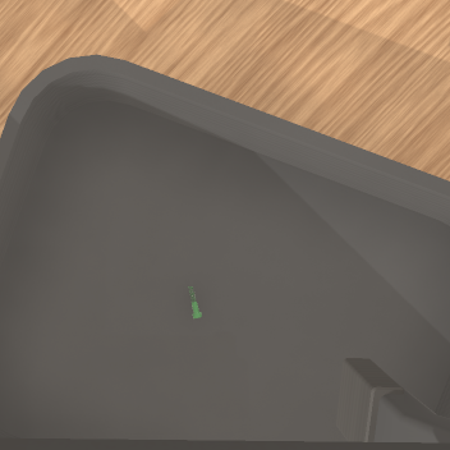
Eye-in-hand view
(1) Distance the end effector must still advance to draw even with the tray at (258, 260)? Report lengths in centimeters. Leave out the unit.
Solution: 12.6
(2) How far ahead of the fingertips is the bolt, measured along the gripper's pointing direction? Report lengths in centimeters. Leave out the unit.
Solution: 11.9
(3) Left or right of the gripper: the bolt?
Solution: right
(4) How far do you have to raise or lower the gripper, in its own frame, to point straight at the tray? Report lengths in centimeters. Leave out the unit. Positive means up.
Solution: +1.4
